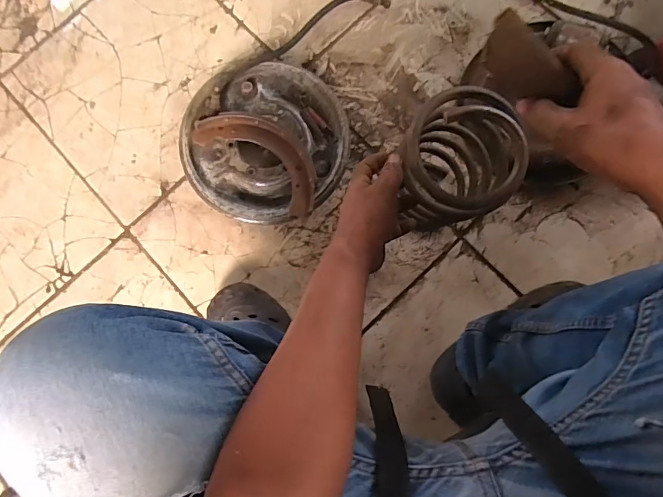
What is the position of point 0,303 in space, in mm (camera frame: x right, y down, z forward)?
(-552, 92, 711)

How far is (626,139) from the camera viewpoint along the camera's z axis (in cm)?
28.3

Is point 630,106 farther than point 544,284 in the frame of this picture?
No

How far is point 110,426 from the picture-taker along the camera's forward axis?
0.829 feet

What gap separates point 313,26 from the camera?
2.523 feet

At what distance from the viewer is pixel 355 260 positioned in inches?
14.89

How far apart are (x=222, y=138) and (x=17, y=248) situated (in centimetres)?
41.3

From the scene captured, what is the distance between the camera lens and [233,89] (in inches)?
27.94

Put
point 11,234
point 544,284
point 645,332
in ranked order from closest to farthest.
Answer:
point 645,332 → point 544,284 → point 11,234

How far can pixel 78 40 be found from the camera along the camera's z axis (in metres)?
0.794

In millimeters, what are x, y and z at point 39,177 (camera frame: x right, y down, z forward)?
(-519, -126, 758)

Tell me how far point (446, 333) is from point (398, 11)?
567 mm

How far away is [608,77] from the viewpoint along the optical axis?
0.983 feet

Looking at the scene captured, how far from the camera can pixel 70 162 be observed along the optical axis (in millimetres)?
761

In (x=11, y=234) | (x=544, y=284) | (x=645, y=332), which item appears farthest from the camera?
(x=11, y=234)

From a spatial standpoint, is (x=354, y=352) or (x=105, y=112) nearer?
(x=354, y=352)

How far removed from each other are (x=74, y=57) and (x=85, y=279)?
0.415 m

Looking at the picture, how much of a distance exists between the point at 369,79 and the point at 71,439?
680 millimetres

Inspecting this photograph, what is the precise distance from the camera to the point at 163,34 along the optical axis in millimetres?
784

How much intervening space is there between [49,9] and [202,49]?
314mm

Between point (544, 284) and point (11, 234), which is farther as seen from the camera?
point (11, 234)

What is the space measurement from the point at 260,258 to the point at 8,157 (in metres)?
0.500

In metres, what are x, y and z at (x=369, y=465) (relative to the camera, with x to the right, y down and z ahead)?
(0.031, 0.176, 0.345)
